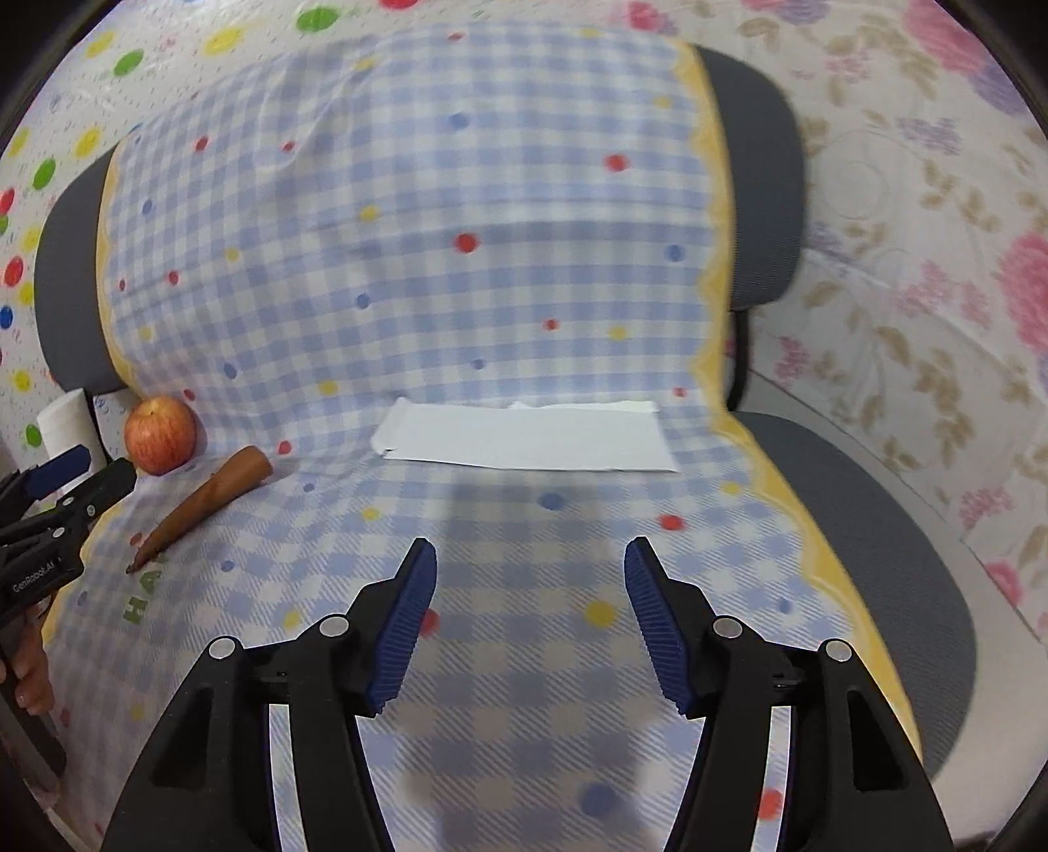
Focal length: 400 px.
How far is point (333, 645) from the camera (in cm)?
6.6
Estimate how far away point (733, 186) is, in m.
0.247
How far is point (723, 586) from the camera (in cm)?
18.6
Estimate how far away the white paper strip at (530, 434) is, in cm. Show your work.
Actual span: about 21.8 cm
Endpoints: (375, 432), (663, 437)
Span in pixels = sqrt((663 - 375)^2 + (437 - 432)^2) = 288 px
Depth = focal length * actual span / span in pixels = 400 * 21.8 / 288 = 30.3 cm
